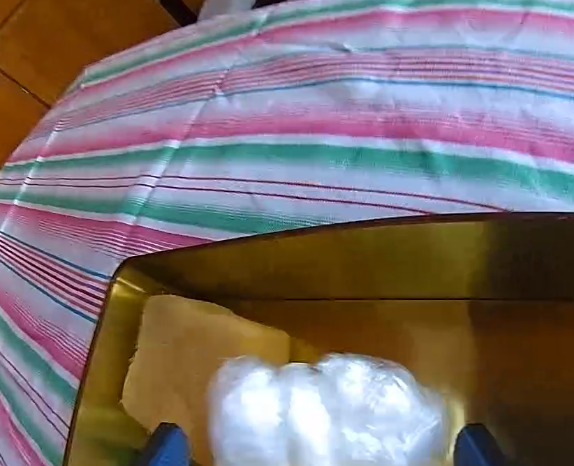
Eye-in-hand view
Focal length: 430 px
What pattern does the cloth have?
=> The cloth has pink, green, blue and dark red stripes on a white background.
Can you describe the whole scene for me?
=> I'm looking down at an open gold-coloured container sitting on a striped cloth. Inside it are a yellowish-tan block and something shiny wrapped in crinkled clear plastic, near my dark gripper fingers. A brown tiled surface shows in the top left corner.
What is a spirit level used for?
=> A spirit level is used to check whether a surface is perfectly horizontal or vertical.
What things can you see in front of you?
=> A gold-coloured open container, a yellowish-tan block, a clear plastic-wrapped bundle and a cloth.
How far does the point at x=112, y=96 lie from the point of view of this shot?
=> ~43.4 centimeters
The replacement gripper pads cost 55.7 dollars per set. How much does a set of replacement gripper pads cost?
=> A set of replacement gripper pads costs 55.7 dollars.
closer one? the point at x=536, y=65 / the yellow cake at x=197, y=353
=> The yellow cake at x=197, y=353
